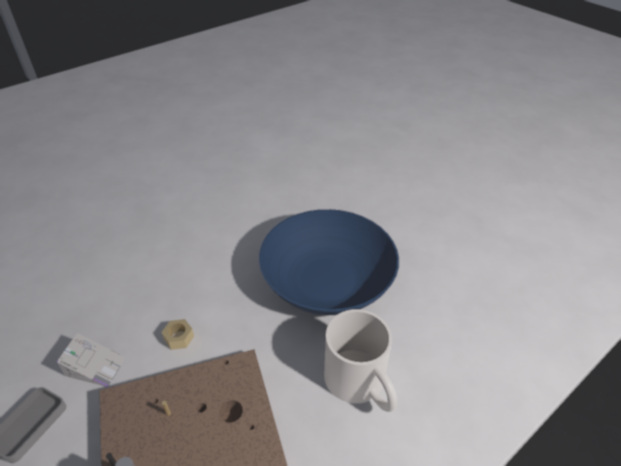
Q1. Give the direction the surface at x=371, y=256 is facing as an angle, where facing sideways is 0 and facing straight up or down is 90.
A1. ~48°

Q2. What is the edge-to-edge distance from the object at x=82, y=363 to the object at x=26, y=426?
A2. ~2.5 cm

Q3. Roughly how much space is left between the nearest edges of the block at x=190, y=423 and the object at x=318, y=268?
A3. ~6.8 cm

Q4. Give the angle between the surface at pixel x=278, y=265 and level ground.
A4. ~43°

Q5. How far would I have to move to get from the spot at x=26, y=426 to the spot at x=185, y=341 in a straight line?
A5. ~18.6 cm

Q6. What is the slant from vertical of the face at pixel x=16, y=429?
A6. ~90°

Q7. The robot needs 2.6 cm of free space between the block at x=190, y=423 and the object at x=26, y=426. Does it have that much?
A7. yes

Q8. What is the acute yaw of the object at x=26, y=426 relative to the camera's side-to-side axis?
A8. ~63°

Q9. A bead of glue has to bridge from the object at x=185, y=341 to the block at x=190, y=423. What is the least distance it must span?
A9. ~4.1 cm

